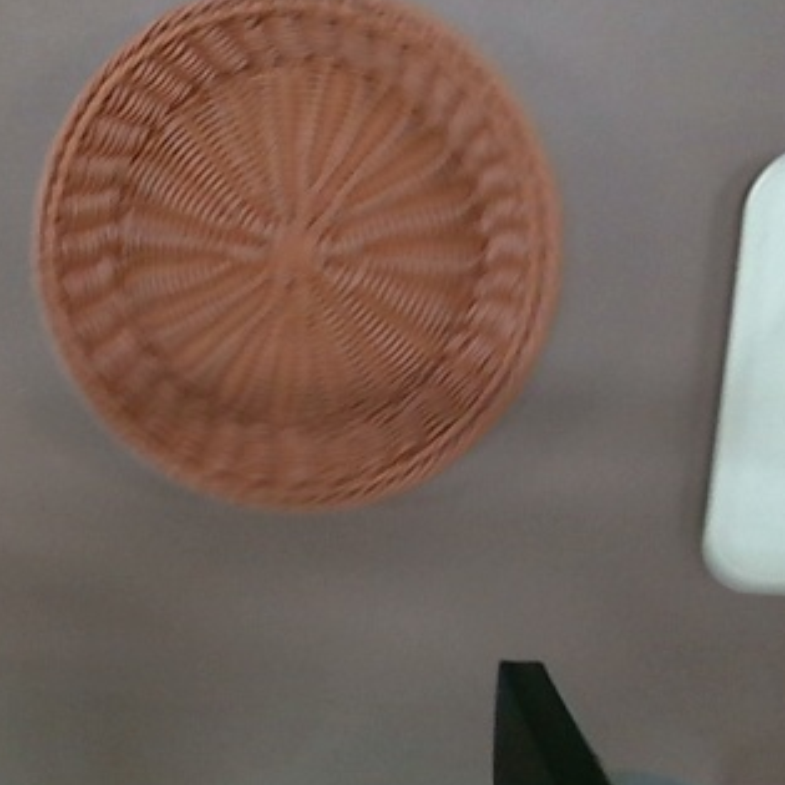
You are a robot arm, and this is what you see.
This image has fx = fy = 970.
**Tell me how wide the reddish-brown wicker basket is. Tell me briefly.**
Probably around 291mm.

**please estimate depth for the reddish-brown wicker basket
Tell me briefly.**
Roughly 577mm.

